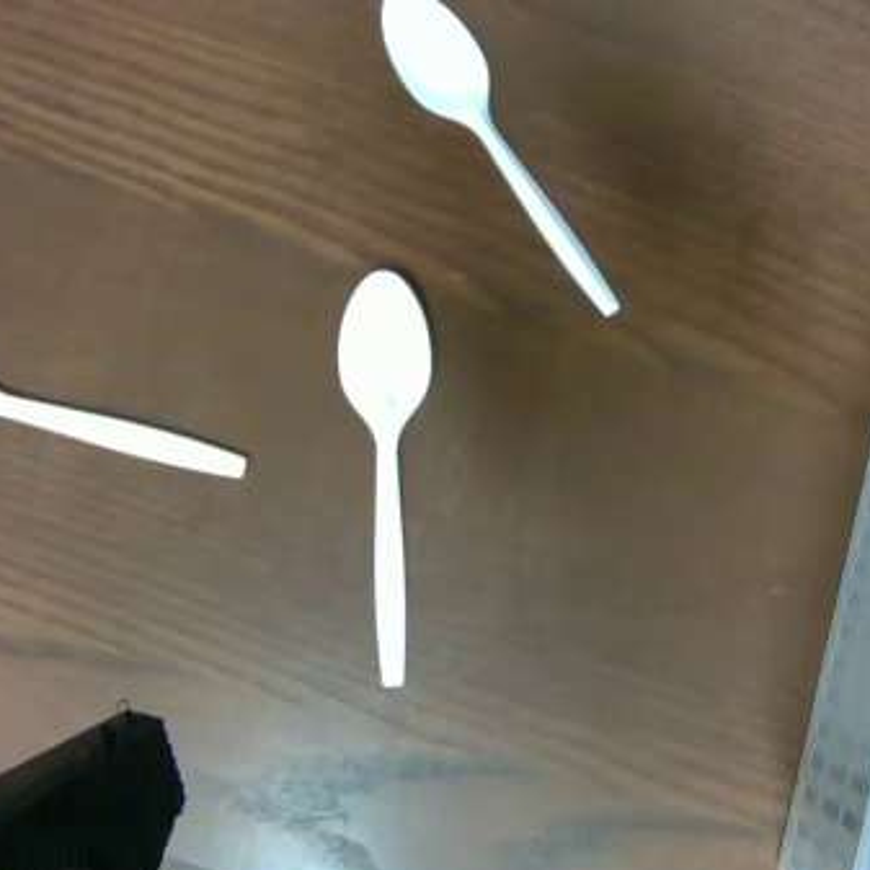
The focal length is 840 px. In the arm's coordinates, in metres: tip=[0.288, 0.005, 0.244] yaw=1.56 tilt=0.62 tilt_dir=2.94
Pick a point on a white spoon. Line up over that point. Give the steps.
White spoon: at (385, 357)
Spot straight below the gripper: (469, 641)
Offset right in the image ≈ -0.037 m
Offset up in the image ≈ 0.117 m
Image right, in the arm's axes = (cos(yaw), sin(yaw)) = (cos(1.56), sin(1.56)) = (0.011, 1.000)
Image up, in the arm's axes = (-sin(yaw), cos(yaw)) = (-1.000, 0.011)
Move = offset right × image right + offset up × image up = -0.037 × (0.011, 1.000) + 0.117 × (-1.000, 0.011) = (-0.117, -0.036) m
Goal = tip + move = (0.288, 0.005) + (-0.117, -0.036) = (0.171, -0.031) m
Distance to move = √((-0.117)² + (-0.036)²) = 0.122 m
Already lined up (within 0.02 m)? 0.122 ≥ 0.02, so no
